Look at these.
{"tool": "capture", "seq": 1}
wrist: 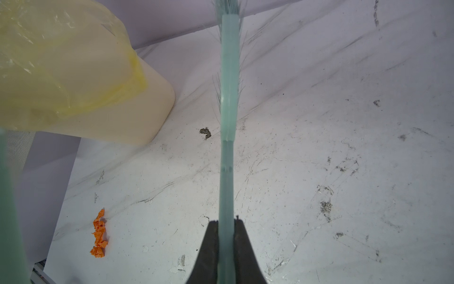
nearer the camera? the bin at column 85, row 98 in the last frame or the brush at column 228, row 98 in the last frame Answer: Going with the brush.
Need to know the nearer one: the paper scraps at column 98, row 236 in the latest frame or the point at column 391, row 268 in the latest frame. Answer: Pretty sure it's the point at column 391, row 268 in the latest frame.
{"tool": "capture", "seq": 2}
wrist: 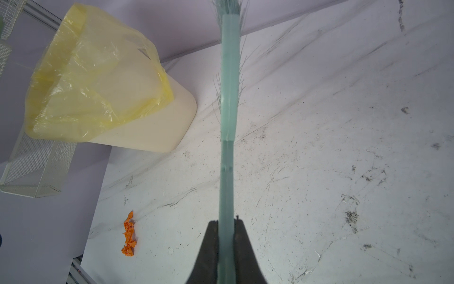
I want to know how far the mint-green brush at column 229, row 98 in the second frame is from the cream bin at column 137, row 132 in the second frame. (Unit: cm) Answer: 30.9 cm
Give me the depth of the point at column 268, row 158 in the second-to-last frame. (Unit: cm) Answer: Close to 29.2 cm.
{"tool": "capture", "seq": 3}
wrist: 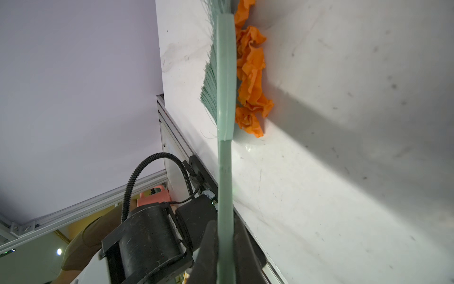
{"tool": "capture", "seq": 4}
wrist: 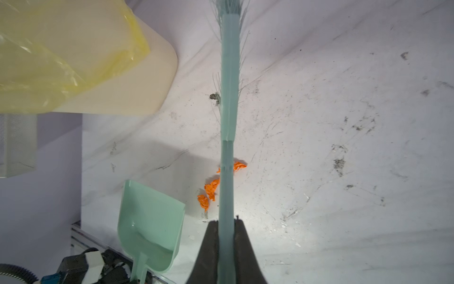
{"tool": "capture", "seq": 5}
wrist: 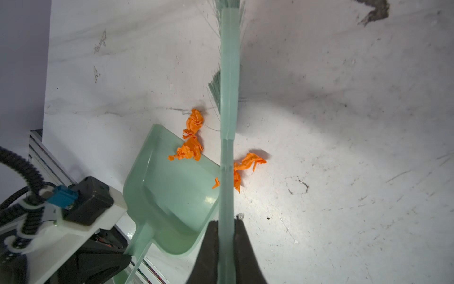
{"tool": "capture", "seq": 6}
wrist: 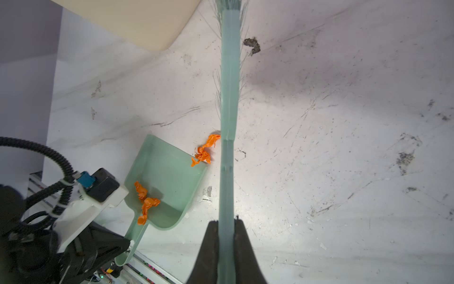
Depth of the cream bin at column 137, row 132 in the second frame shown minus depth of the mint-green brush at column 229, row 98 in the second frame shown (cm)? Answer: The gap is 24.6 cm.
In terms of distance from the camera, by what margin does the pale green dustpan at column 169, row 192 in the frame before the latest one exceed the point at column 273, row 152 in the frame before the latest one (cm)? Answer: That's about 7.0 cm.
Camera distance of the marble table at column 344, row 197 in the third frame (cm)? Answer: Depth: 10.3 cm.
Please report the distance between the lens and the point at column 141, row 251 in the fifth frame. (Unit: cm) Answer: Around 22.4 cm.
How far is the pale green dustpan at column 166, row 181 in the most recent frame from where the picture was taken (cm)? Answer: About 32.0 cm.
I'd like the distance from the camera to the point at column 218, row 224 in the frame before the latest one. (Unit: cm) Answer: 8.4 cm, roughly.
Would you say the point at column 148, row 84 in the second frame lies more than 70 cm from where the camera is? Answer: no
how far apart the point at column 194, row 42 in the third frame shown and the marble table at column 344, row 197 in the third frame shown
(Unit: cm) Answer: Best guess: 21.1 cm.
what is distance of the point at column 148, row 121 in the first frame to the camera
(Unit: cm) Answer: I'd say 37.3 cm.
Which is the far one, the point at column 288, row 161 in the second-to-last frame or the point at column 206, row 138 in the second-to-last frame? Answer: Farther: the point at column 206, row 138 in the second-to-last frame
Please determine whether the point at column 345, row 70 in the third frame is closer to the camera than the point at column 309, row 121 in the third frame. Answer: yes
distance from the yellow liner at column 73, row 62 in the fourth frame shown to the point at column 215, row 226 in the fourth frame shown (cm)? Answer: Approximately 25.8 cm.
